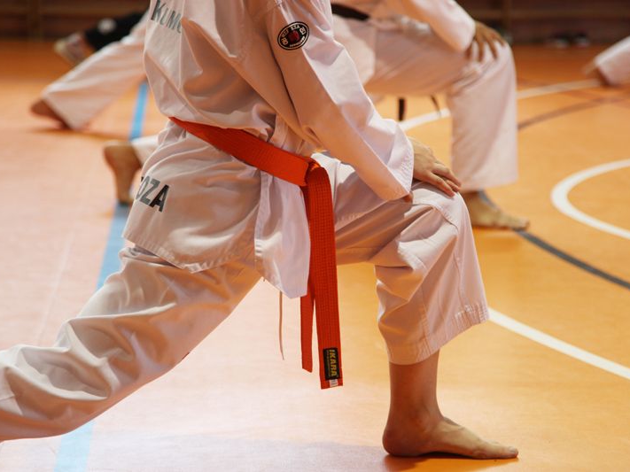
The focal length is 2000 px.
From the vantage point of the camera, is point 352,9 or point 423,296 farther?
point 352,9

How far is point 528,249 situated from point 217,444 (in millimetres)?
2896

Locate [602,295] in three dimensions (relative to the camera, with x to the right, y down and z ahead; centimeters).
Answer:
(82, 17, 574)

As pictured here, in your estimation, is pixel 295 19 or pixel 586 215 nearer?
pixel 295 19

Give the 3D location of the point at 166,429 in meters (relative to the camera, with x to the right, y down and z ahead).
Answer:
(-0.30, 0.39, 4.02)

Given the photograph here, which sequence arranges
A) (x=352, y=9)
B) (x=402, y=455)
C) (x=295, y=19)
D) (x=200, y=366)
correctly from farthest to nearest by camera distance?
(x=352, y=9), (x=200, y=366), (x=402, y=455), (x=295, y=19)

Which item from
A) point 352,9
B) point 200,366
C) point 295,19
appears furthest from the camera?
point 352,9

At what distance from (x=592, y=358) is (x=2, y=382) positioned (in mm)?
2145

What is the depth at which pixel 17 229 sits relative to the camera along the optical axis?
273 inches

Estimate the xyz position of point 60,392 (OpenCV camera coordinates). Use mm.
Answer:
(-379, 233, 2987)

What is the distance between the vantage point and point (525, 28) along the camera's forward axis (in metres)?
19.2

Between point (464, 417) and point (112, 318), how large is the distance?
1.24m

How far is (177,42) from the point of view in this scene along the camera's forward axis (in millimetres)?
3195

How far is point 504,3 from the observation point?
60.8 ft

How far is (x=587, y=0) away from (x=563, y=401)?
15.1m

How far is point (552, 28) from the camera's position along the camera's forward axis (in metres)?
19.2

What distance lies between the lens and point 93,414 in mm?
3085

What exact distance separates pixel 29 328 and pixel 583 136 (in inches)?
220

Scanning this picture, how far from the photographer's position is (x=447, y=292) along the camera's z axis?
11.5 ft

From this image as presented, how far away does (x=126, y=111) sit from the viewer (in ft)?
39.1

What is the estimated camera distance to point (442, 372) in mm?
4642

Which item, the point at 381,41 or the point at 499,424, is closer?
the point at 499,424

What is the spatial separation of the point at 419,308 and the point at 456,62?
3.45m
